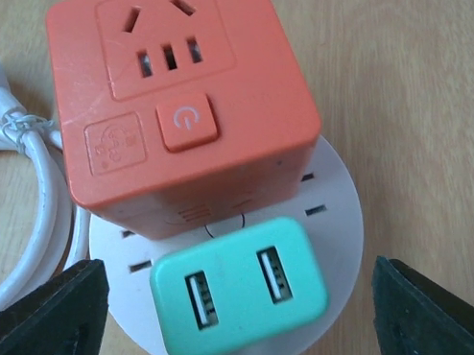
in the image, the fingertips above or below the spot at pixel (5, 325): above
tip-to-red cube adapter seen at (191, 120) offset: 1.1 centimetres left, 4.1 centimetres up, 0.7 centimetres forward
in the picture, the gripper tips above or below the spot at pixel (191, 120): below
